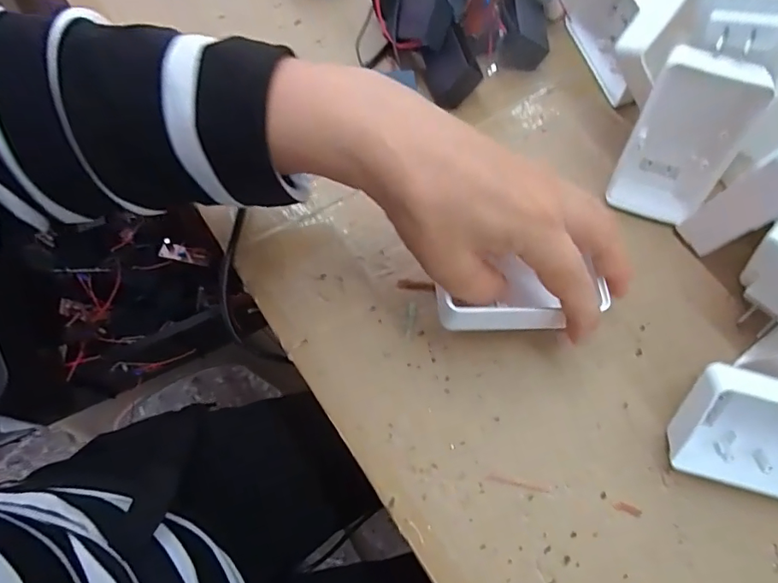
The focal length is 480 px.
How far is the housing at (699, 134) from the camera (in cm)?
27.8
